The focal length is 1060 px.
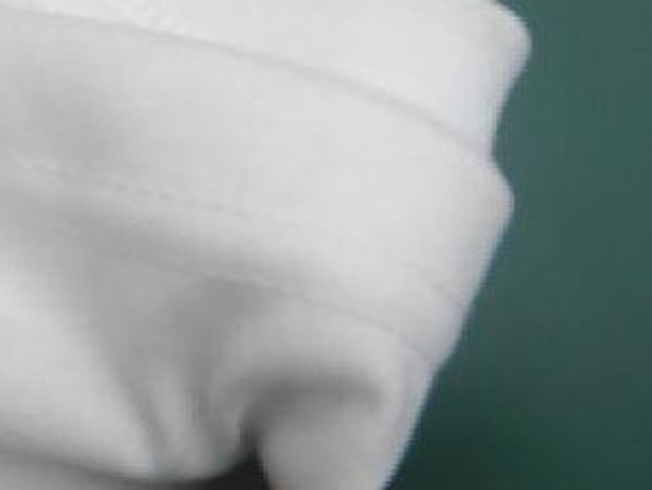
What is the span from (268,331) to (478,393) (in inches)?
1.72

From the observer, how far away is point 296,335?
0.389ft

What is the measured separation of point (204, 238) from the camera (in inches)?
4.79

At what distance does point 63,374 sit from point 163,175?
0.084 ft

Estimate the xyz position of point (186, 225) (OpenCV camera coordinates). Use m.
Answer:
(-0.016, -0.002, 0.122)

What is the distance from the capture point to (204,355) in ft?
0.40

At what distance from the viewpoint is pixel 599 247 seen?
15.3 centimetres

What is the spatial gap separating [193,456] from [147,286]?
0.02m

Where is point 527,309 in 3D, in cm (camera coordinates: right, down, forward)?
(2.8, 0.9, 15.2)

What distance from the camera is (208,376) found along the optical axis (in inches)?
4.77

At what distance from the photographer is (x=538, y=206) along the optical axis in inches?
5.99

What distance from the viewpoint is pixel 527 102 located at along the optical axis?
0.500ft

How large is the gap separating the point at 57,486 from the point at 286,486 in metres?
0.03

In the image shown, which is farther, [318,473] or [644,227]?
[644,227]

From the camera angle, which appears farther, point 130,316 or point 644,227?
point 644,227

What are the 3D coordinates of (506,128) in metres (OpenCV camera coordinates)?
(0.025, -0.016, 0.152)

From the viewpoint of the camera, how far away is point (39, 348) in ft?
0.40

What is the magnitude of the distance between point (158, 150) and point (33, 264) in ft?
0.07

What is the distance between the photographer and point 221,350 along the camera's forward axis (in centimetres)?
12.1

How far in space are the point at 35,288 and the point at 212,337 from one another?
0.02m
